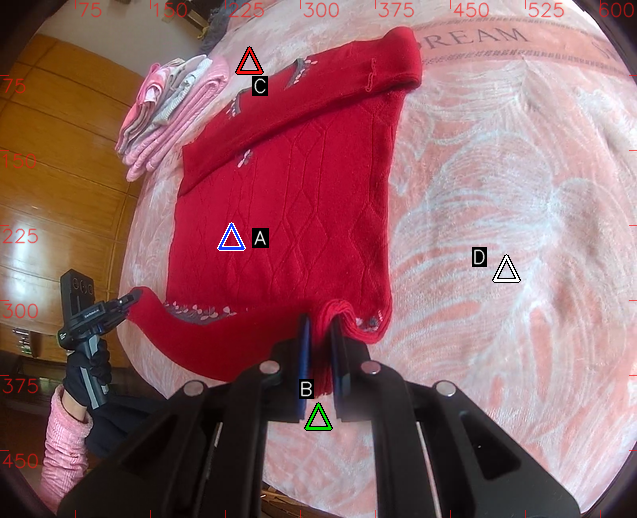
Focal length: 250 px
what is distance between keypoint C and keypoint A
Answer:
22.0 in
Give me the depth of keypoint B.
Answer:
7.6 in
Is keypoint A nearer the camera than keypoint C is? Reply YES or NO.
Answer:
YES
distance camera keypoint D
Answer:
5.5 in
